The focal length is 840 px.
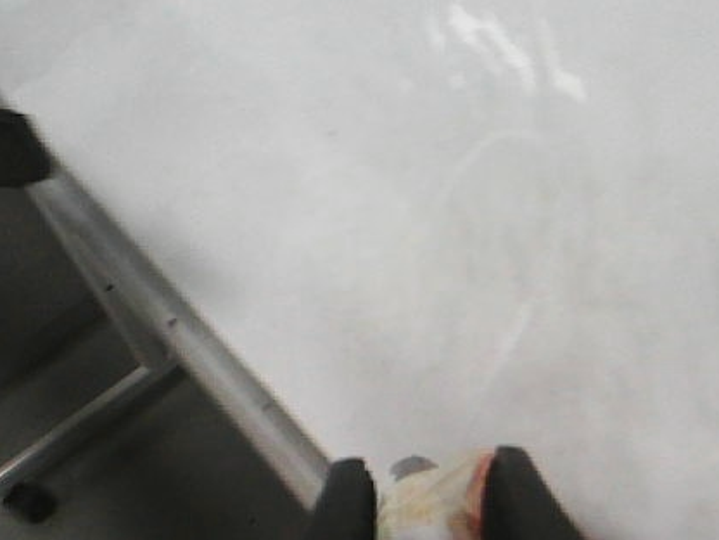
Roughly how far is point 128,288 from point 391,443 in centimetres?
15.2

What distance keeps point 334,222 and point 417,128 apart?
0.047m

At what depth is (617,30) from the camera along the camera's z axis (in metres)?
0.223

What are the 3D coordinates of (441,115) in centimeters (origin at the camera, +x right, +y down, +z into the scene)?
(2.6, -4.8, 26.4)

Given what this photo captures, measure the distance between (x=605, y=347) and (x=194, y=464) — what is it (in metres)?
1.164

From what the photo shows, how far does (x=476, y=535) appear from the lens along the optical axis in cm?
8.8

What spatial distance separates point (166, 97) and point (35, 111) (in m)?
0.108

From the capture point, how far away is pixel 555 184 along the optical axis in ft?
0.781

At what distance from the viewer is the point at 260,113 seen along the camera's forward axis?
32.0 cm

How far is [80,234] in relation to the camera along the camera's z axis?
1.308 ft

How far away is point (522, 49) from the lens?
0.244 meters

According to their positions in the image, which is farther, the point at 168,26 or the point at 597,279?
the point at 168,26

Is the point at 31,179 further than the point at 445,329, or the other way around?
the point at 445,329

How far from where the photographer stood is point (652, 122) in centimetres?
21.8

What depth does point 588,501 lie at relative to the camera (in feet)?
0.771

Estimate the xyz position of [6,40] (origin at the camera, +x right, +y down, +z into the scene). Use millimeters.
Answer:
(-178, -116, 449)

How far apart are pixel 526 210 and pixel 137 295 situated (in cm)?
19.3

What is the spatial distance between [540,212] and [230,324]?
144 millimetres

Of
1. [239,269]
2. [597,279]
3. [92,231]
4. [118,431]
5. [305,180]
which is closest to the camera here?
[597,279]

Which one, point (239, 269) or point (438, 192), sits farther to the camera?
point (239, 269)

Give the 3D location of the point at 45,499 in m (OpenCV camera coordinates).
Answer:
(-0.474, 0.348, 1.323)

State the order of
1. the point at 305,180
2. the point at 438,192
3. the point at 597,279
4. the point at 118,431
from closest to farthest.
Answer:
the point at 597,279, the point at 438,192, the point at 305,180, the point at 118,431

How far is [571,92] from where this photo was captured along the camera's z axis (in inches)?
9.19
